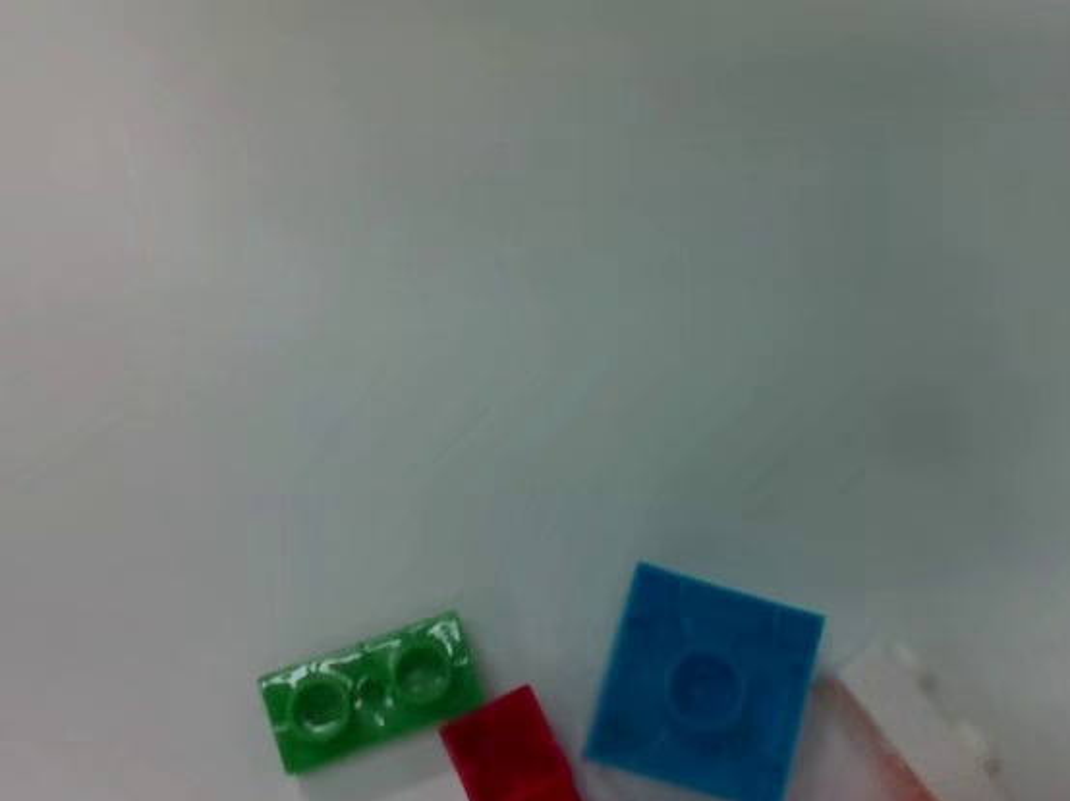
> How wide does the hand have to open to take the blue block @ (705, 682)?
3.2 centimetres
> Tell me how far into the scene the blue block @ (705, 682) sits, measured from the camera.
18.4 centimetres
